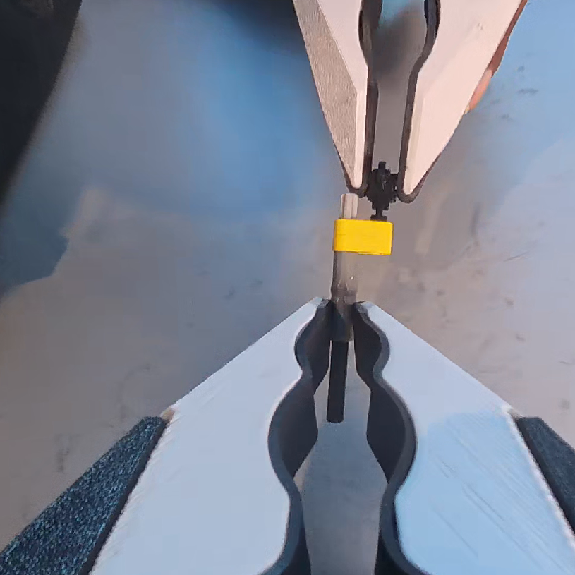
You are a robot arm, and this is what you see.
> What depth would a depth sensor at the camera report for the small yellow connector at x=362, y=235?
15.0 centimetres
> What's nearer the camera in this picture, the point at x=491, y=116 or the point at x=490, y=418?
The point at x=490, y=418
> Report the point-to-point distance between the small yellow connector at x=362, y=235 and the point at x=85, y=237.
12.1 centimetres
